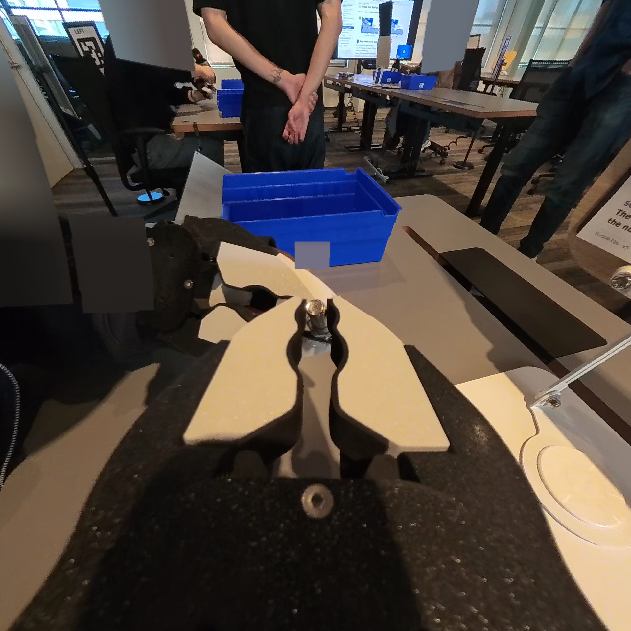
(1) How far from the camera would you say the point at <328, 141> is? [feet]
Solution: Looking through the camera, the point at <328, 141> is about 13.3 feet away.
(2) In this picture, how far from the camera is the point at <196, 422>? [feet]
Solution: Seen from the camera, the point at <196, 422> lies at a depth of 0.2 feet.
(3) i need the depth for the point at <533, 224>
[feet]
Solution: Relative to the camera, the point at <533, 224> sits at a depth of 5.4 feet.
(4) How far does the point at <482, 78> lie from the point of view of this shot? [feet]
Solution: From the lens, the point at <482, 78> is about 12.0 feet away.
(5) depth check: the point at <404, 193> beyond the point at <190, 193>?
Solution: yes
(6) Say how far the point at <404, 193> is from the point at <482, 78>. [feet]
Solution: The real-world distance between the point at <404, 193> and the point at <482, 78> is approximately 8.7 feet.
